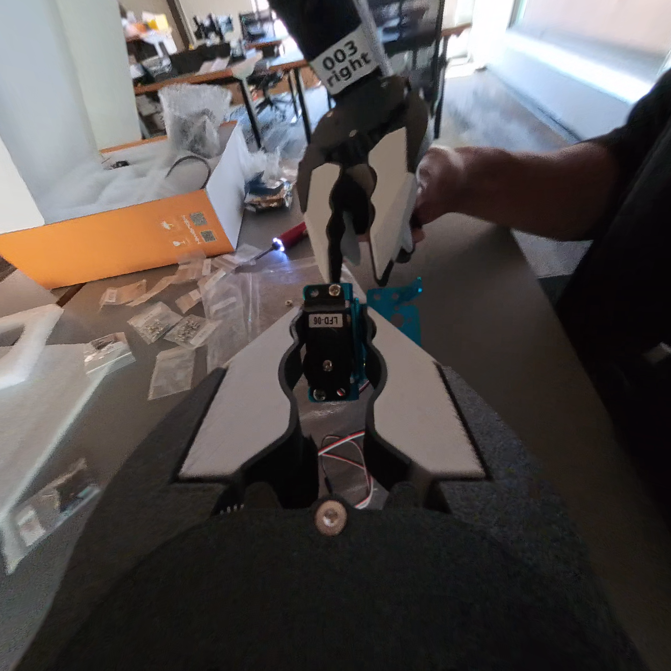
Estimate how far from the lens point [190, 272] is.
A) 0.374 m B) 0.082 m C) 0.175 m
-> A
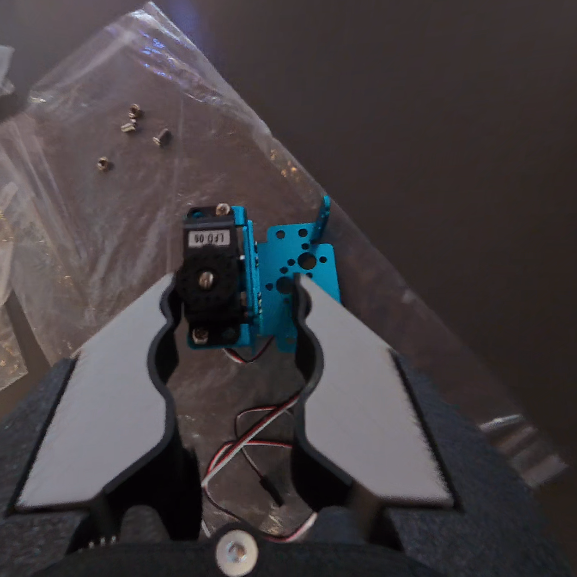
Estimate how far from the lens point [558, 351] is.
A) 0.149 m B) 0.227 m
-> A
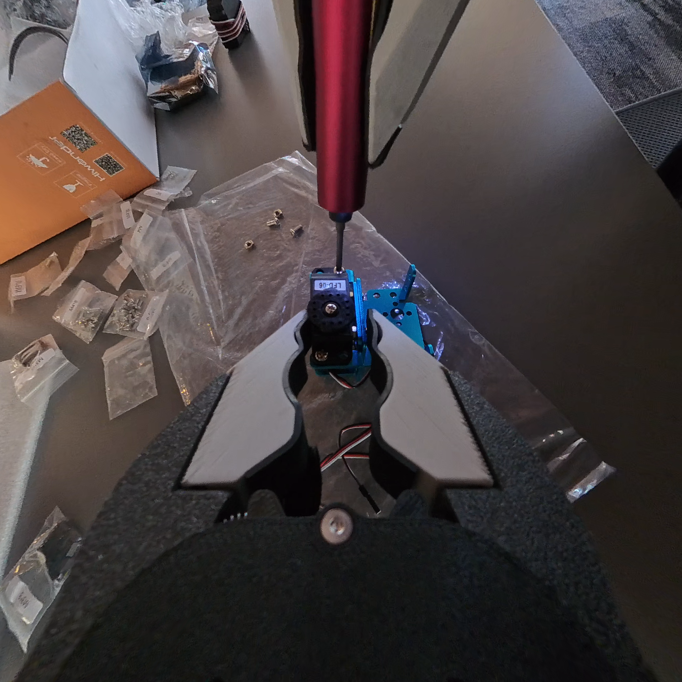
Estimate how far from the lens point [678, 627] is.
A) 0.106 m B) 0.050 m
-> A
